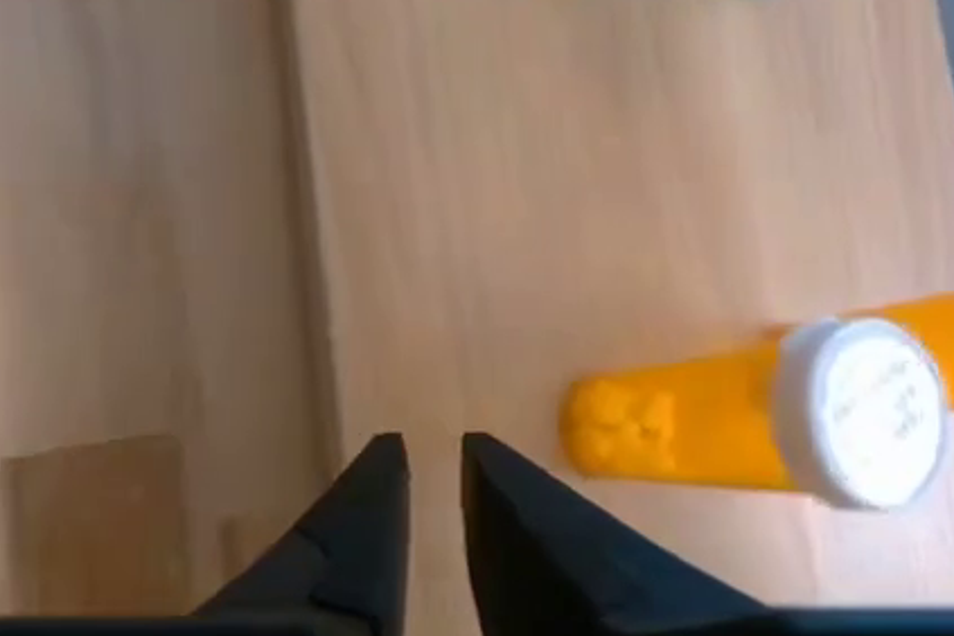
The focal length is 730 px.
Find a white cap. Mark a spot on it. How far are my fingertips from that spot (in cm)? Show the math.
Where the fingertips would meet: pixel (447, 461), depth ≈ 10.9 cm
White cap: pixel (860, 391), depth ≈ 11.1 cm
Ahead = object depth - fingertip depth = 11.1 - 10.9 = 0.2 cm
Right of the fingertips ≈ 6.4 cm
Down from the fingertips ≈ -1.0 cm
Total distance = √(ahead² + right² + down²) = √(0.2² + 6.4² + (-1.0)²) = 6.5 cm
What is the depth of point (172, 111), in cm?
18.1
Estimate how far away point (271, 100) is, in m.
0.191
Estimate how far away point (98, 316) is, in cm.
16.9
